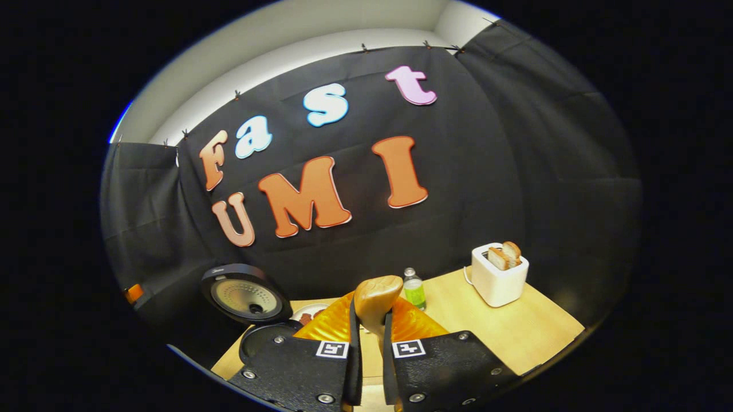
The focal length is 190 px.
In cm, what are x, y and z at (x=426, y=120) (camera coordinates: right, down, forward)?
(24.8, -42.9, 64.9)

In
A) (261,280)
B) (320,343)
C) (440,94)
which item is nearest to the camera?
(320,343)

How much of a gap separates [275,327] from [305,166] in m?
0.667

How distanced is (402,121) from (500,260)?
676 millimetres

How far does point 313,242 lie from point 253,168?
0.488 meters

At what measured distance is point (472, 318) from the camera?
0.388m

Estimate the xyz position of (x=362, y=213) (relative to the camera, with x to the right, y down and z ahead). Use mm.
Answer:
(-21, 13, 731)

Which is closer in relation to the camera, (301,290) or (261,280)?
(261,280)

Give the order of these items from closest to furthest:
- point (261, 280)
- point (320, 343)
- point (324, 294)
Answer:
point (320, 343), point (261, 280), point (324, 294)

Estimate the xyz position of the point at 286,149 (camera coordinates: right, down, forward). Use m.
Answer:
(-0.353, -0.302, 0.697)

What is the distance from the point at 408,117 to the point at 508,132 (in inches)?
19.90

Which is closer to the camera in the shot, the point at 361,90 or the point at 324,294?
the point at 361,90

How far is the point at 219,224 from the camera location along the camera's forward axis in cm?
84.3

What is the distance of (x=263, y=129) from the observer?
0.686m

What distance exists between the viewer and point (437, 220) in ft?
2.349

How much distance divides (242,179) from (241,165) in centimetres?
8.5

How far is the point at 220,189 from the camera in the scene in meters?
0.746

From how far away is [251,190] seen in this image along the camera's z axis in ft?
2.398

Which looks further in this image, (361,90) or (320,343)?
(361,90)

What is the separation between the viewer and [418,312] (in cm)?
9.9

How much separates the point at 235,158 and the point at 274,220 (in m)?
0.430

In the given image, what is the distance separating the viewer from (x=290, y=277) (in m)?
0.815

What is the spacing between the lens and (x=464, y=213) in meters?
0.700
